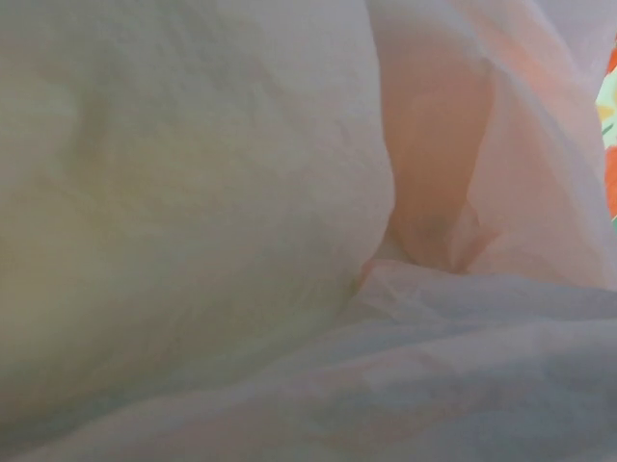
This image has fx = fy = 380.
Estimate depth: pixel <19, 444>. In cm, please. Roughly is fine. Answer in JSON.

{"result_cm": 6}

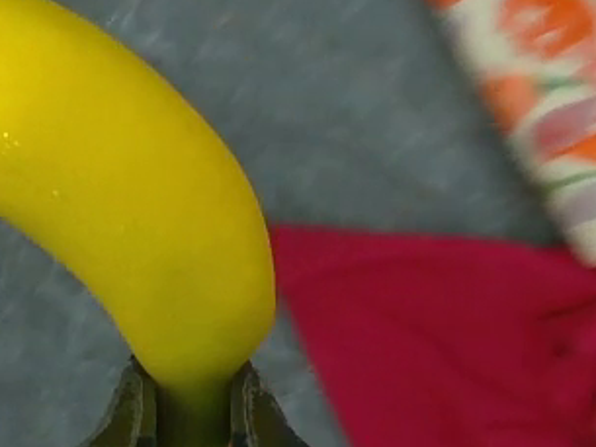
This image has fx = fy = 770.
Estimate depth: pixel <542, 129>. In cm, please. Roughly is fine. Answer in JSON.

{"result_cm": 33}

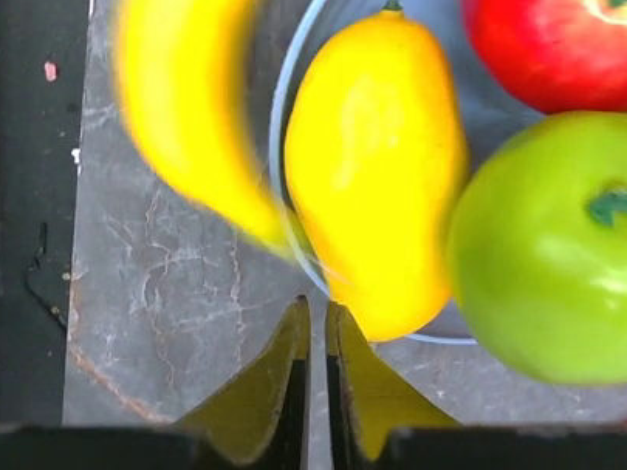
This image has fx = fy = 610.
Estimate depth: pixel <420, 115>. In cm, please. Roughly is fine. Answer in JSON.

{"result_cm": 18}

